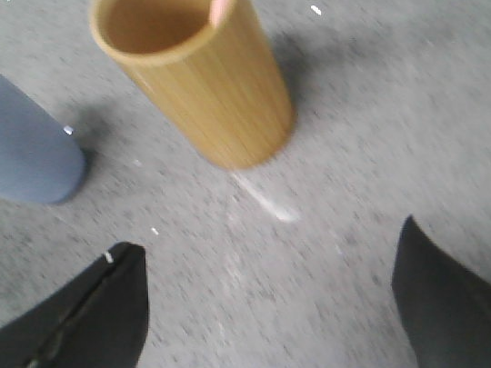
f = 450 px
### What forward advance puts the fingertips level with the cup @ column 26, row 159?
The cup @ column 26, row 159 is 0.18 metres ahead.

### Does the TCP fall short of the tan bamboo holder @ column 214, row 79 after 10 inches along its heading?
no

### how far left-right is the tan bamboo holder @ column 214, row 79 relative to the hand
My estimate is 0.03 metres left.

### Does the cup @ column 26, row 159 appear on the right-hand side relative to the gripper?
no

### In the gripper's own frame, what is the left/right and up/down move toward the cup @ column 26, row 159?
Go 0.16 metres left and 0.04 metres down.

